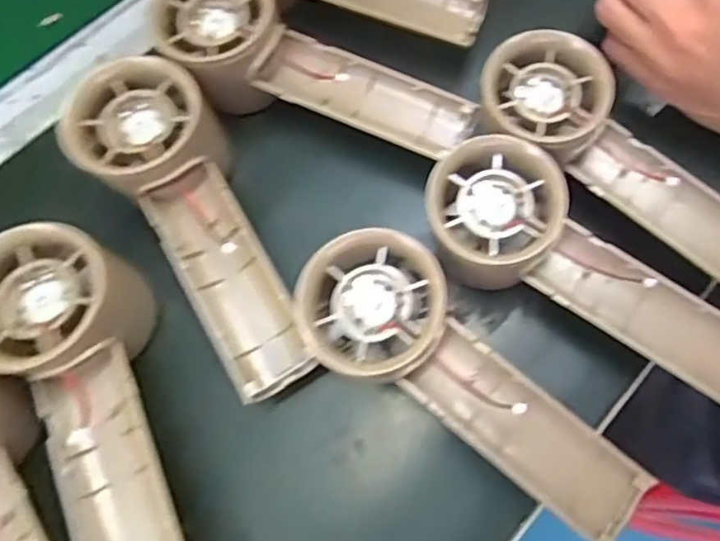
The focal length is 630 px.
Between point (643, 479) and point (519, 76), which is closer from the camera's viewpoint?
point (643, 479)

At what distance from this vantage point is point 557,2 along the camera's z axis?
0.41 meters

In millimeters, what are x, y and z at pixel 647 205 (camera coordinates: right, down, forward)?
(137, -31, 280)

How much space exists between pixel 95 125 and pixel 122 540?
0.17 meters

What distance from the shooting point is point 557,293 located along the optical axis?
265 millimetres

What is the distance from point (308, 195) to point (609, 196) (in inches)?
6.35

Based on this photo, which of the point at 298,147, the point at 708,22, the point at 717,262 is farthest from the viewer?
the point at 298,147

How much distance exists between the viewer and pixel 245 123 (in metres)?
0.34

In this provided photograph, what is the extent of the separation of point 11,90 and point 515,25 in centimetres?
30.7

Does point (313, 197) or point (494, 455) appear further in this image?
point (313, 197)

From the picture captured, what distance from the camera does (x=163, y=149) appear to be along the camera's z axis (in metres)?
0.29

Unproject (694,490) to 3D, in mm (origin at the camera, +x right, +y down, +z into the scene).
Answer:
(252, 164, 458)

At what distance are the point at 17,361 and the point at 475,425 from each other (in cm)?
17.4

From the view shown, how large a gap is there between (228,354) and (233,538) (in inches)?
3.18

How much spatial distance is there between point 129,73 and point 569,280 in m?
0.22

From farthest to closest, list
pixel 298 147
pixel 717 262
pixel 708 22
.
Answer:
pixel 298 147 > pixel 717 262 > pixel 708 22

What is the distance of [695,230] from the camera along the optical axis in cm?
27.2

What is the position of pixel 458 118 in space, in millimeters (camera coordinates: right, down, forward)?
(48, -74, 294)

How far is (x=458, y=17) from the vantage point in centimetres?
31.4

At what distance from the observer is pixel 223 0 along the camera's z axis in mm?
307

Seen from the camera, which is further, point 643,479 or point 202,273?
point 202,273

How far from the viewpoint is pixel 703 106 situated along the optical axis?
27.1cm

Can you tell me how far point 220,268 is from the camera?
0.970 ft
